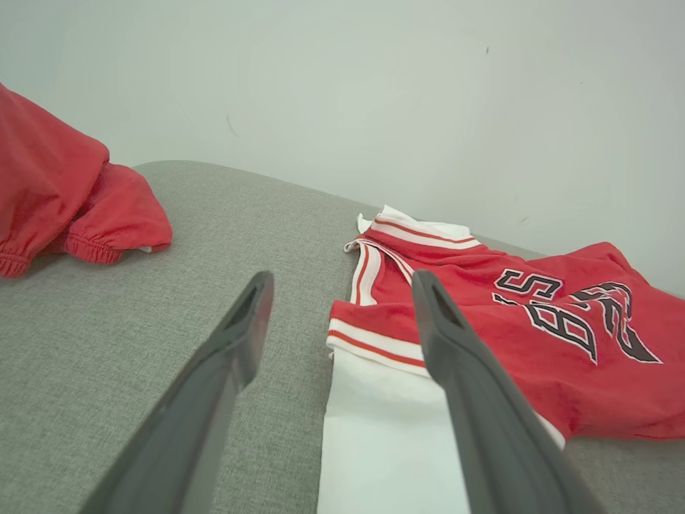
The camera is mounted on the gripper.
How far from the camera would you say point (227, 51) is in centimeters?
54.2
please estimate depth for the garment at pixel (524, 336)
(in centimeters)
23.6
Distance of point (374, 326) from the lens in centimeters?
20.0
Of point (160, 96) and point (346, 268), which sits deeper in the scene?
point (160, 96)
